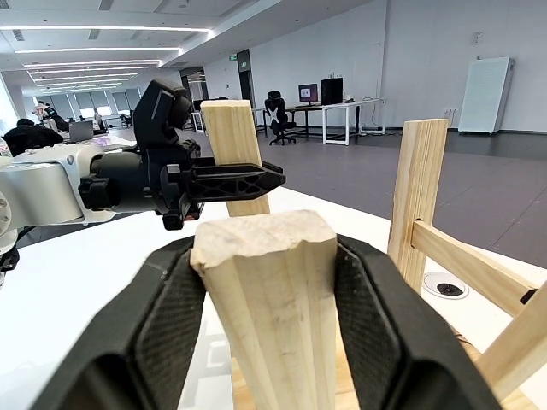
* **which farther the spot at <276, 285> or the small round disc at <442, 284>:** the small round disc at <442, 284>
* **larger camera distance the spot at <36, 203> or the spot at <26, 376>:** the spot at <26, 376>
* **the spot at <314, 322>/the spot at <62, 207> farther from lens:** the spot at <62, 207>
